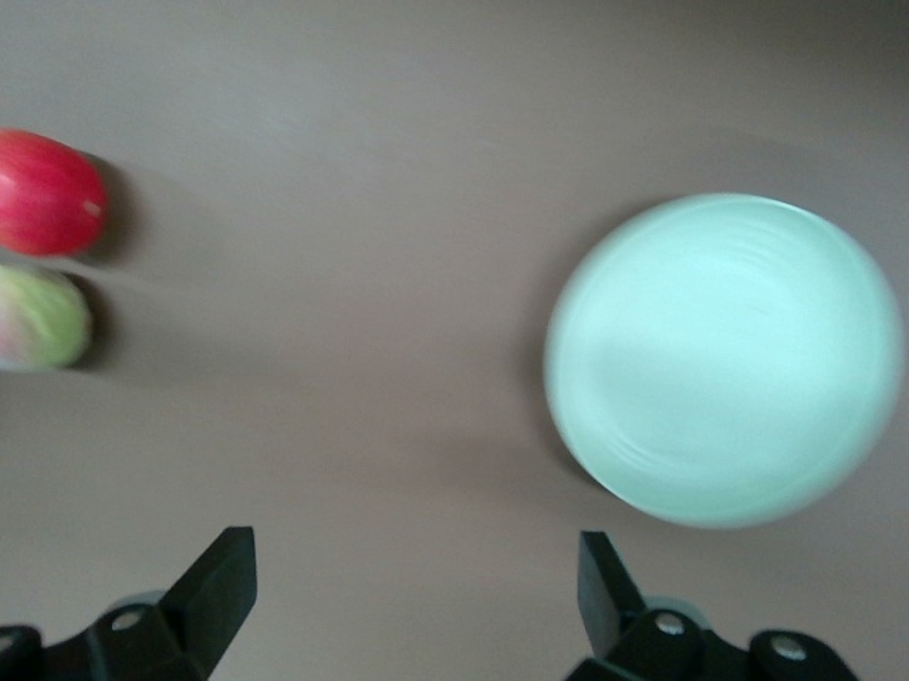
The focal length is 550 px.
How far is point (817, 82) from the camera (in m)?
0.354
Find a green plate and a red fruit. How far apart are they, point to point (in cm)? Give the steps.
Green plate: at (725, 344), depth ≈ 38.3 cm
Red fruit: at (51, 190), depth ≈ 33.1 cm
Gap across the image ≈ 44.4 cm
Depth gap = 38.3 - 33.1 = 5.2 cm
Distance = √(gap across the image² + depth gap²) = √(44.4² + 5.2²) = 44.7 cm
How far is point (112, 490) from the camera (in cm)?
43.0
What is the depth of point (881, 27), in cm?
34.7
